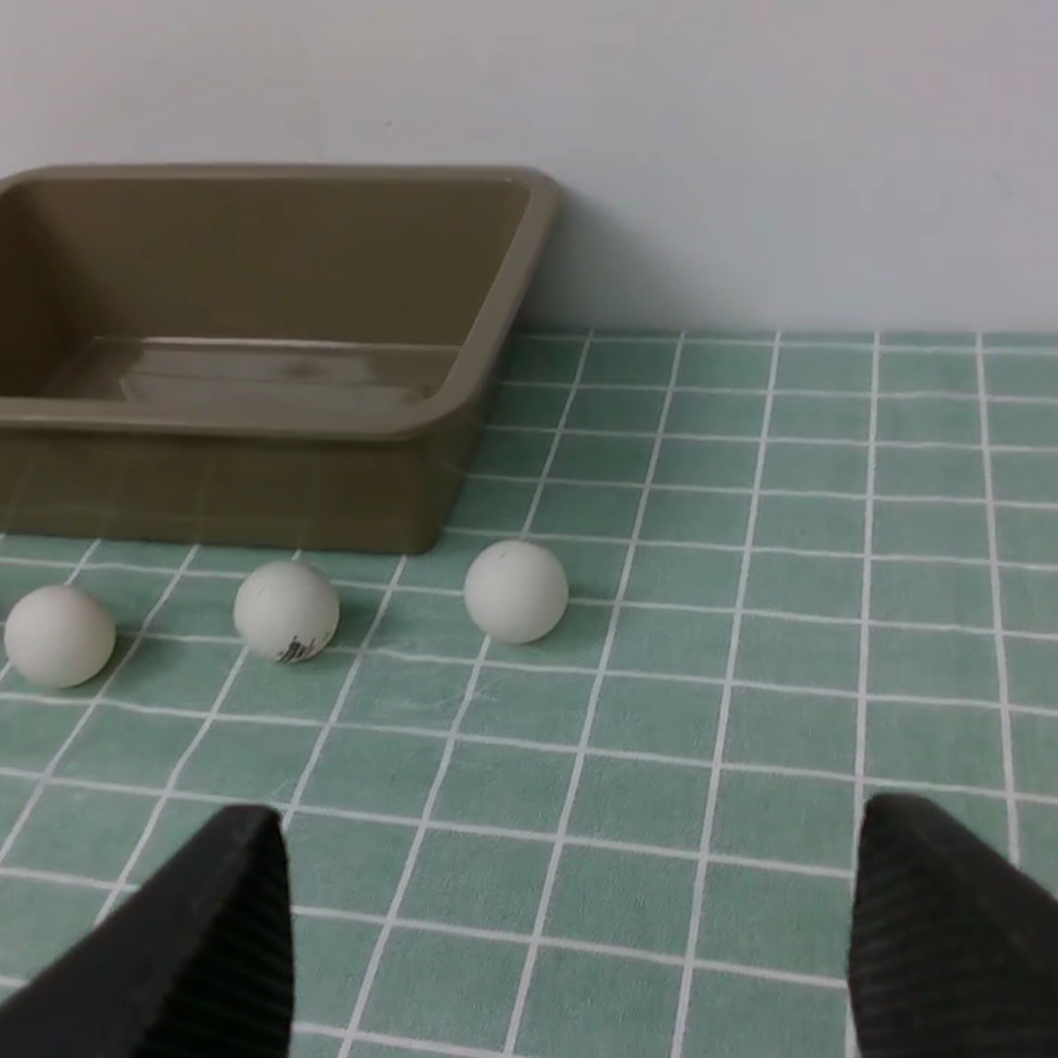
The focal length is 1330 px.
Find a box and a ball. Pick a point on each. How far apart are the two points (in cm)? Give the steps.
Box: pixel (143, 428), depth ≈ 51.1 cm
Ball: pixel (517, 592), depth ≈ 50.0 cm
Difference in the image plane ≈ 15.7 cm
Depth difference = 51.1 − 50.0 = 1.1 cm
Distance = √(difference in the image plane² + depth difference²) = √(15.7² + 1.1²) = 15.7 cm
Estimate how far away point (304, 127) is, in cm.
66.0
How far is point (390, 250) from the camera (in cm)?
67.2
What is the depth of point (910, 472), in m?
0.582
